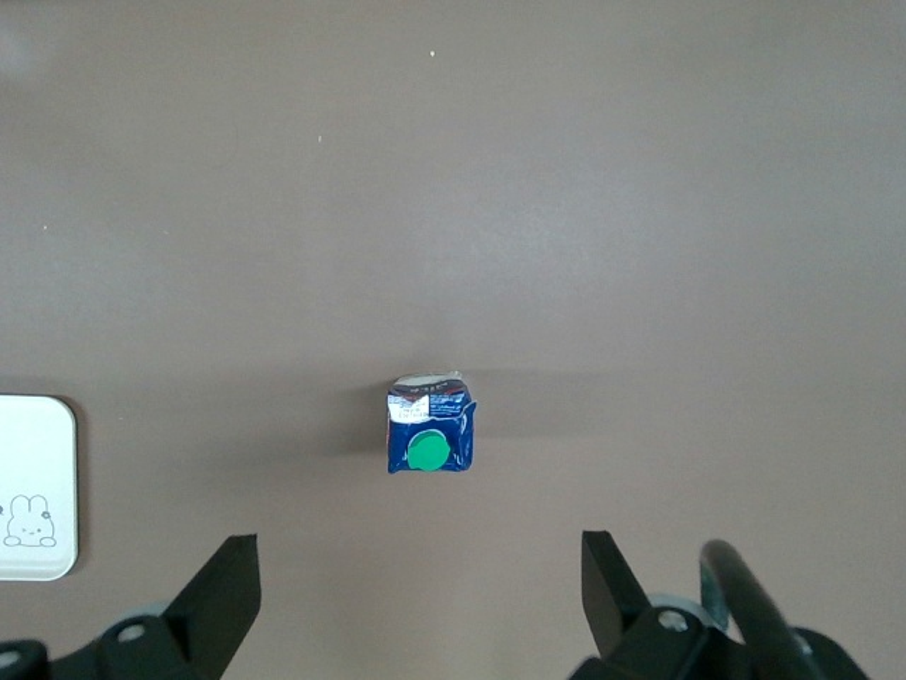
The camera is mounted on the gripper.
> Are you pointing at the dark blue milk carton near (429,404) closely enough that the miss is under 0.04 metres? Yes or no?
Yes
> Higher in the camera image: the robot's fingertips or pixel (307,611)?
The robot's fingertips
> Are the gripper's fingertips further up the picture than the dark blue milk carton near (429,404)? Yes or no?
No
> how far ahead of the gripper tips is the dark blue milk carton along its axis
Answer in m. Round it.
0.28 metres
